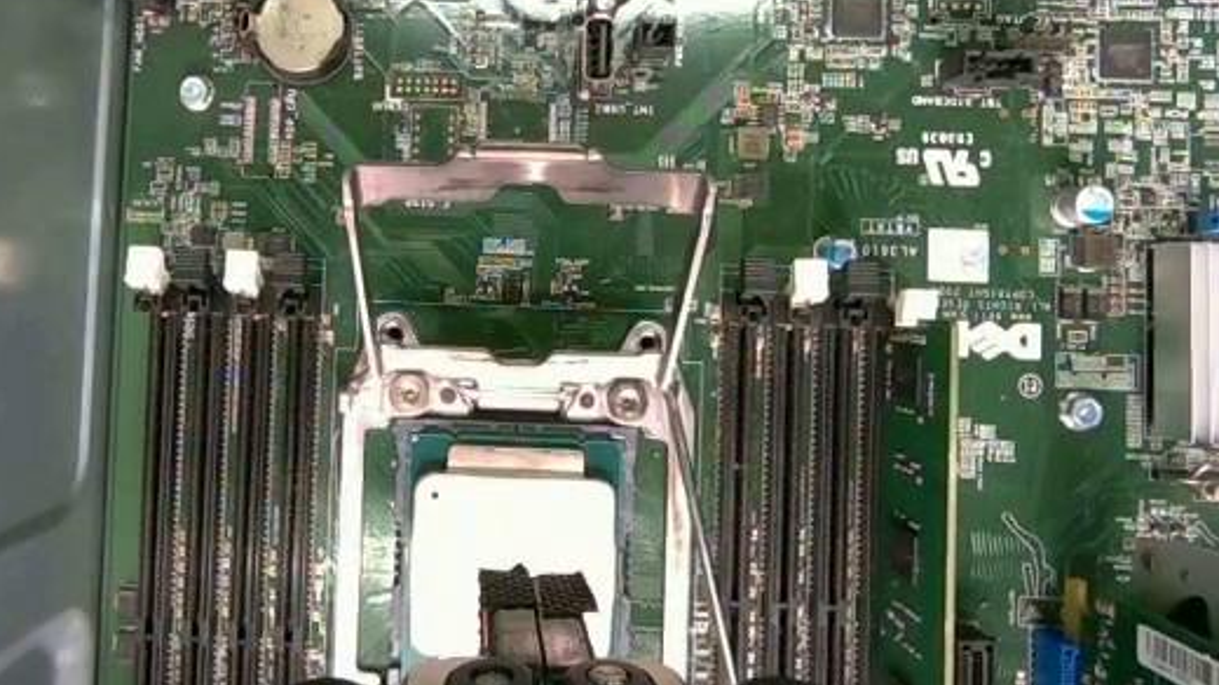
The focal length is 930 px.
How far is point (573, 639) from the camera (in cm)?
13.0
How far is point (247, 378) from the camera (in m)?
0.202
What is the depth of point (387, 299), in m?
0.204
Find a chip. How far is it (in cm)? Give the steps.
Location: (1124, 59)
Endpoints: (1127, 22), (1127, 80)
Size in the image = 80 − 22 = 58 px
True size ≈ 1.3 cm
Depth = focal length × true size ÷ size in the image = 930 × 1.3 ÷ 58 = 20.8 cm
